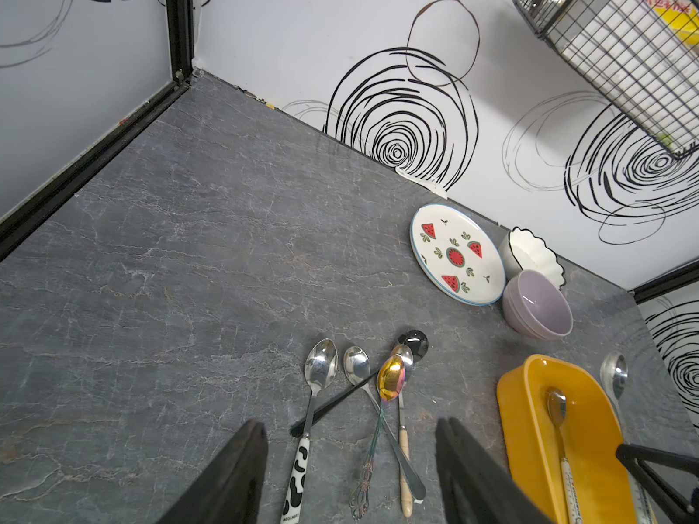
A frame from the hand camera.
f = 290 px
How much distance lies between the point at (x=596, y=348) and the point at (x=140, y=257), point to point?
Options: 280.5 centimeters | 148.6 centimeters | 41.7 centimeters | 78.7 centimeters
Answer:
78.7 centimeters
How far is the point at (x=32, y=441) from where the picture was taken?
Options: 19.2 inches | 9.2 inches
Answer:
9.2 inches
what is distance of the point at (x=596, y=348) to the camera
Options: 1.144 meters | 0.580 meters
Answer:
0.580 meters
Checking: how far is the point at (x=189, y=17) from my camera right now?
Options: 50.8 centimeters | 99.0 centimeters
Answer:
50.8 centimeters
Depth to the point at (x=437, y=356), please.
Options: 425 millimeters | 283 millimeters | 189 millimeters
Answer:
425 millimeters
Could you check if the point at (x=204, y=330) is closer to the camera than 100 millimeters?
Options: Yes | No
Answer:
No
